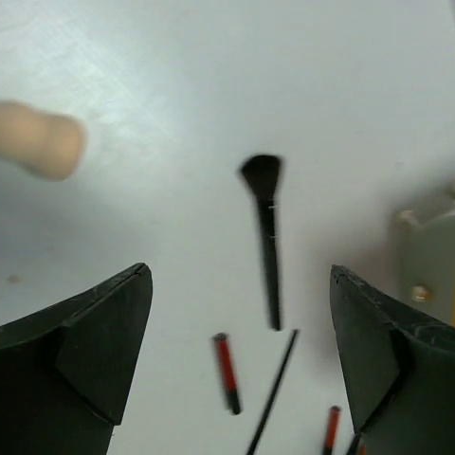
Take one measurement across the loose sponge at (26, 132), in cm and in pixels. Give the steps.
Real size ~ 3.4 cm
Opposite edges: (16, 164), (34, 108)
Size in the image = sqrt((34 - 16)**2 + (164 - 108)**2) = 59 px
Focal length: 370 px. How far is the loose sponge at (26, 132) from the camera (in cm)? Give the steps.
Depth = focal length * real size / size in the image = 370 * 3.4 / 59 = 21.3 cm
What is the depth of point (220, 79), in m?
0.29
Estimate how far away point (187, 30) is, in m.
0.27
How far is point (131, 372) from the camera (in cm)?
12.5
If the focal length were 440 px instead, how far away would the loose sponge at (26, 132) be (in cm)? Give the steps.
Depth = focal length * real size / size in the image = 440 * 3.4 / 59 = 25.4 cm
